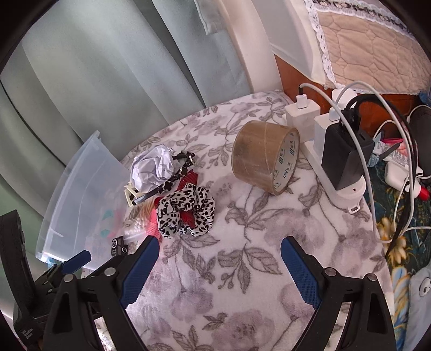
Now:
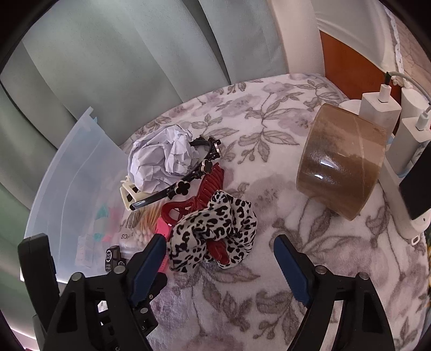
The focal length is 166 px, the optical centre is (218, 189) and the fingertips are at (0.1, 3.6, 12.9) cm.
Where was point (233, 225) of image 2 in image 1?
[196, 203]
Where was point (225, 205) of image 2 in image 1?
[189, 189]
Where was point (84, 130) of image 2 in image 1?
[94, 149]
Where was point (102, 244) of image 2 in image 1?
[107, 240]
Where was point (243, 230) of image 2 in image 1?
[204, 207]
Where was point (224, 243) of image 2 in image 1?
[193, 217]
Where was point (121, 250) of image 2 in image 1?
[124, 238]
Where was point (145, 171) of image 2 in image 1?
[143, 176]
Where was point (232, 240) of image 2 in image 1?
[198, 214]
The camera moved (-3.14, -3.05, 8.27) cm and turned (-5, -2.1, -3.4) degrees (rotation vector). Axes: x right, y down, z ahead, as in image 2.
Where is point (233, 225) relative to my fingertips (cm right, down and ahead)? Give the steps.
Match in image 1: (196, 203)
Lens distortion: small
With the camera's turn undone = (196, 203) rotated by (5, 2.1, 3.4) degrees = (202, 187)
Disparity in y = 187 − 225 = -38 px
Pixels from centre = 187 − 189 = -2 px
Depth = (focal length × move down − pixels from centre × move ahead) ÷ disparity = (166 × (-3.05) − (-2) × 8.27) ÷ (-38) = (-506.3 − (-16.54)) ÷ (-38) = -489.76 ÷ (-38) = 12.9 cm
Right of the camera = (x − centre x) × depth ÷ focal length = (233 − 218) × 12.9 ÷ 166 = 1.2 cm
Down from the camera = (y − centre y) × depth ÷ focal length = (225 − 189) × 12.9 ÷ 166 = 2.8 cm
Offset = (right, down, depth) − fingertips = (1.2, 2.8, 12.9) − (0.1, 3.6, 12.9) = (1.1, -0.8, 0.0) cm
If I closed now, would that point be between the fingertips? yes
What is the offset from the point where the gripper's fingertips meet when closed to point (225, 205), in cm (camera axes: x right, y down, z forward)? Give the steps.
Match in image 1: (189, 189)
Lens distortion: small
With the camera's turn undone = (189, 189) rotated by (5, 2.1, 3.4) degrees = (196, 173)
Disparity in y = 173 − 205 = -32 px
Pixels from centre = 173 − 189 = -16 px
Depth = (focal length × move down − pixels from centre × move ahead) ÷ disparity = (166 × (-3.05) − (-16) × 8.27) ÷ (-32) = (-506.3 − (-132.32)) ÷ (-32) = -373.98 ÷ (-32) = 11.7 cm
Right of the camera = (x − centre x) × depth ÷ focal length = (225 − 218) × 11.7 ÷ 166 = 0.5 cm
Down from the camera = (y − centre y) × depth ÷ focal length = (205 − 189) × 11.7 ÷ 166 = 1.1 cm
Offset = (right, down, depth) − fingertips = (0.5, 1.1, 11.7) − (0.1, 3.6, 12.9) = (0.4, -2.5, -1.2) cm
If I closed now, would that point be between the fingertips? no
